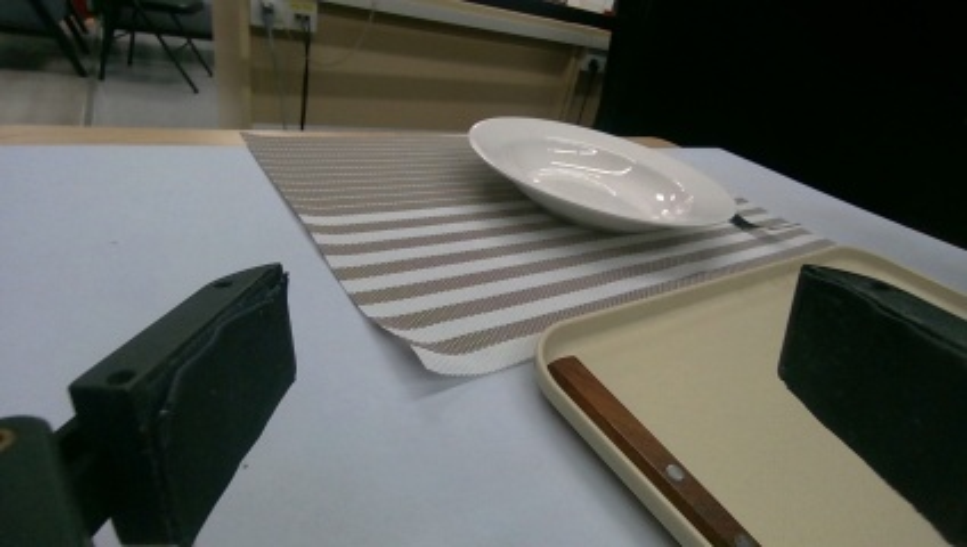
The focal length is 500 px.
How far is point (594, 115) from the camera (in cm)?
214.1
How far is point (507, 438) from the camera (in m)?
0.182
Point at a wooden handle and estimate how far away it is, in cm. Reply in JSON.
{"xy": [680, 486], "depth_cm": 16.3}
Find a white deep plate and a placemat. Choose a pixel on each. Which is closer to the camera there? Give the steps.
White deep plate: pixel (598, 178), depth ≈ 44.9 cm
Placemat: pixel (457, 265), depth ≈ 28.1 cm
Depths: 28.1 < 44.9
Closer: placemat
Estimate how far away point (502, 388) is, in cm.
20.4
